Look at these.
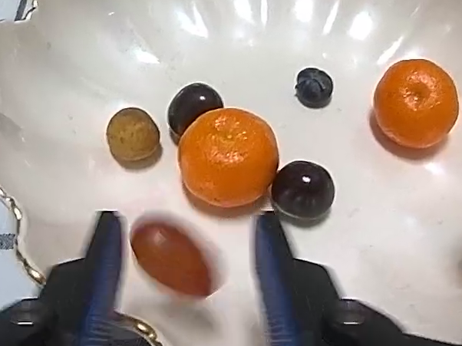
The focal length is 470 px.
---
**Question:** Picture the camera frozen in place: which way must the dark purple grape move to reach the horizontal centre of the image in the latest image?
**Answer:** Left

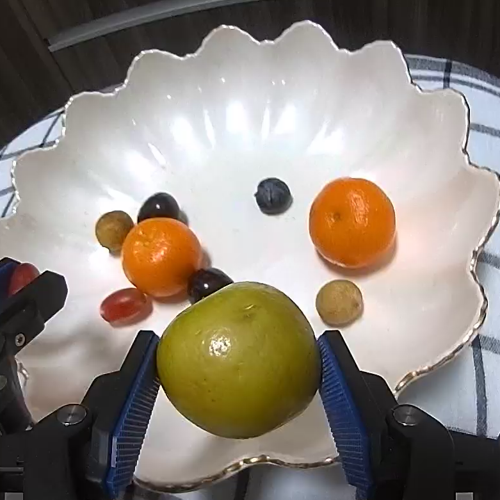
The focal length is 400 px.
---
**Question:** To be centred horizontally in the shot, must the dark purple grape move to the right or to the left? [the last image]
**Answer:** Right

